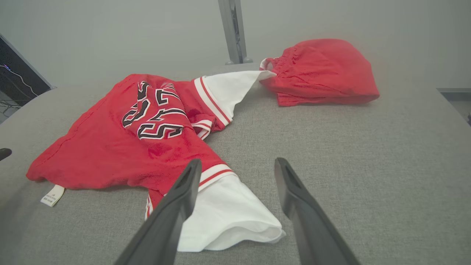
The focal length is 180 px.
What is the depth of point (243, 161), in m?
0.238
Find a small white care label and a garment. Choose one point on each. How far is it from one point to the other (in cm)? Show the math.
Small white care label: at (53, 196), depth ≈ 25.8 cm
Garment: at (321, 68), depth ≈ 28.0 cm
Offset across the image ≈ 44.9 cm
Depth offset = 28.0 − 25.8 = 2.2 cm
Straight-line distance = √(offset across the image² + depth offset²) = √(44.9² + 2.2²) = 45.0 cm
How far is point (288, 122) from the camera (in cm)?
26.9
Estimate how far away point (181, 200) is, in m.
0.077
